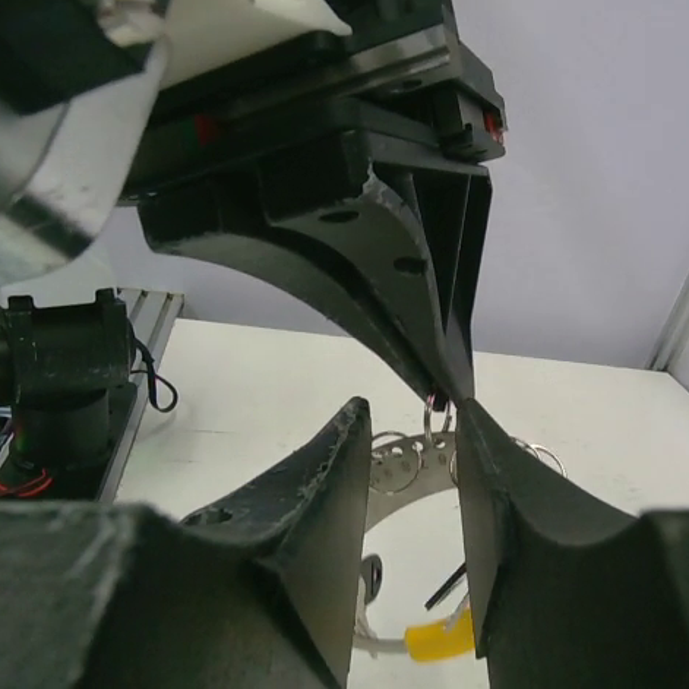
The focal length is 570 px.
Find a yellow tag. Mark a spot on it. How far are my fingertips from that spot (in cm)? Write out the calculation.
Where the fingertips would meet: pixel (413, 409), depth: about 14.9 cm
Yellow tag: pixel (427, 644), depth: about 23.6 cm
Forward = object depth - fingertip depth = 23.6 - 14.9 = 8.7 cm
Right of the fingertips: about 0.5 cm
Down from the fingertips: about 10.8 cm
Distance = sqrt(forward^2 + right^2 + down^2) = sqrt(8.7^2 + 0.5^2 + 10.8^2) = 13.9 cm
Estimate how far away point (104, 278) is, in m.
0.38
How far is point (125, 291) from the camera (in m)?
0.69
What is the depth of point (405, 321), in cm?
15.8
